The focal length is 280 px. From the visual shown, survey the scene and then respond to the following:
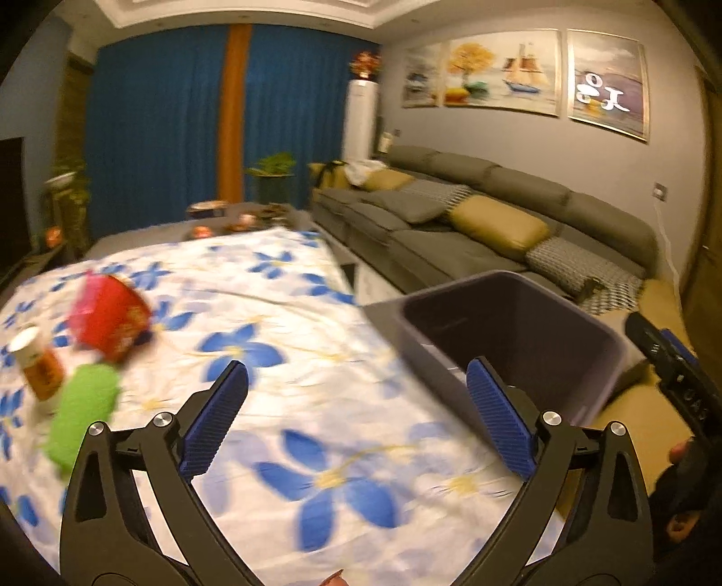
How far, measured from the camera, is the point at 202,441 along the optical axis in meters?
0.065

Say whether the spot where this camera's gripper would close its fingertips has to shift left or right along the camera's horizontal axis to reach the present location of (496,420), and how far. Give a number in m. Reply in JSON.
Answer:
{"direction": "right", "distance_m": 0.048}

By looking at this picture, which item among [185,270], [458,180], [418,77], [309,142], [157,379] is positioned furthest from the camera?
[309,142]

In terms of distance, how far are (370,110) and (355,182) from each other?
1.097m

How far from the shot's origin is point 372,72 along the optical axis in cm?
255.8

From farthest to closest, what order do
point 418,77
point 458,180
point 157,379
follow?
point 418,77
point 458,180
point 157,379

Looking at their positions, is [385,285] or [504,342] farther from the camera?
[385,285]

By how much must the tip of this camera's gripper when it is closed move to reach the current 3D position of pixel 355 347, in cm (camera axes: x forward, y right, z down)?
(16.5, -0.3, 3.1)

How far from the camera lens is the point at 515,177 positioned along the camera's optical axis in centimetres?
153.9

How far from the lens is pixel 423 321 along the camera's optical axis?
1.034 feet

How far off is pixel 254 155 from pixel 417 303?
10.028 feet

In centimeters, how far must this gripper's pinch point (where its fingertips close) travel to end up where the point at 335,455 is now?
10.8

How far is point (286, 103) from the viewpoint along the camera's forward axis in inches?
100.02

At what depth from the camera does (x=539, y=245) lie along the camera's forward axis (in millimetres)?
1250

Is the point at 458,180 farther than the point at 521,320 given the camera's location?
Yes

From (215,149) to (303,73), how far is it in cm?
133.9

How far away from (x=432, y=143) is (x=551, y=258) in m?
1.779

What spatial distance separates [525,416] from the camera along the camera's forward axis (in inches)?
2.61

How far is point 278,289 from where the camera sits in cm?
38.8

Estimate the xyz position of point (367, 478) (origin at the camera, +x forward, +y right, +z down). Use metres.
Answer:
(0.166, 0.007, 0.140)

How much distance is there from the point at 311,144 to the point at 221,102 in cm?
120.7

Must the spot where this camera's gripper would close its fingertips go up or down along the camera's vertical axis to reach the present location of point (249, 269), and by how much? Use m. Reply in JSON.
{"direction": "up", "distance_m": 0.064}

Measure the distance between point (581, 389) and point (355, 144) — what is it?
3.232 m

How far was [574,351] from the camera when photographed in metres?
0.268

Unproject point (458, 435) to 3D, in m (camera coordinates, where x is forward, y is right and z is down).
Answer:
(0.200, 0.086, 0.127)

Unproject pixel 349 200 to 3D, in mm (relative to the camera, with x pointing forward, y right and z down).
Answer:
(2116, -66, -689)

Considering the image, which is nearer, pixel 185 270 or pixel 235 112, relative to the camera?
pixel 185 270
